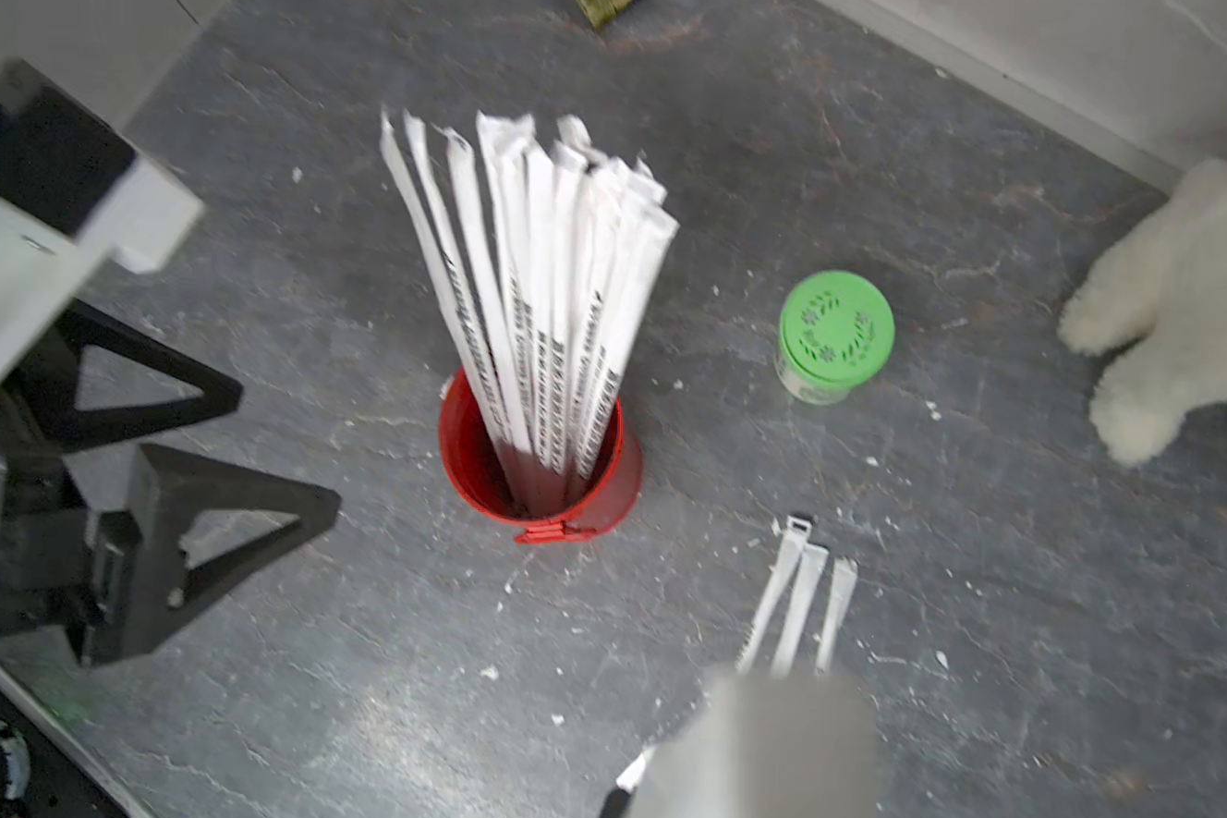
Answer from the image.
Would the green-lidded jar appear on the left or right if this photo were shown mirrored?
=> left
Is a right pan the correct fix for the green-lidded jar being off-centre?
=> yes
